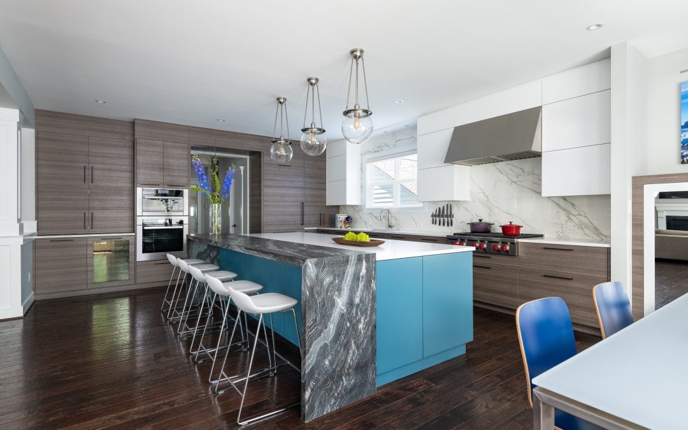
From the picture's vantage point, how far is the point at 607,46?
314cm

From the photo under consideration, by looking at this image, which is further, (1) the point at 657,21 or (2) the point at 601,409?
(1) the point at 657,21

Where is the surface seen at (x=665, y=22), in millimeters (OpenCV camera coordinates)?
(2459, -1472, 2775)

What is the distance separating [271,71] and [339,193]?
3471mm

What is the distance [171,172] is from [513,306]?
514 cm

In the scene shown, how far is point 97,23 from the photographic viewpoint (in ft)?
8.93

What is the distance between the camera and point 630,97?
3.12 metres

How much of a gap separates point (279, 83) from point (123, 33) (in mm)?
1522

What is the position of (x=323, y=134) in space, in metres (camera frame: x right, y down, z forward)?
(-0.20, -0.79, 3.54)

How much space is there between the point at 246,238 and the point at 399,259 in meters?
1.78

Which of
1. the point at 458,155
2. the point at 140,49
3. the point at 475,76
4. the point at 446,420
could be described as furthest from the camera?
the point at 458,155

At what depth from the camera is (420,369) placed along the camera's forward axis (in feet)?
8.75

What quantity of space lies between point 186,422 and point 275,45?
2818 mm

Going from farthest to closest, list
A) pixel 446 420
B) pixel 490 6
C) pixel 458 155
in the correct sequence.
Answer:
1. pixel 458 155
2. pixel 490 6
3. pixel 446 420

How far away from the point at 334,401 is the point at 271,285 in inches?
52.5

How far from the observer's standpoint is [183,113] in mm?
5133

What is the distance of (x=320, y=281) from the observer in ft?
6.86

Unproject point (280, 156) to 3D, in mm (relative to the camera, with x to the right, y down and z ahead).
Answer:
(-675, -624, 3865)

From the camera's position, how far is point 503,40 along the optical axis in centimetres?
303

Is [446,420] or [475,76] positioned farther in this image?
[475,76]

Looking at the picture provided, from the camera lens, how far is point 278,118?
538cm

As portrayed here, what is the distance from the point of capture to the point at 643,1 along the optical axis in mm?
2484

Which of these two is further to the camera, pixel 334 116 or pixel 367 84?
pixel 334 116
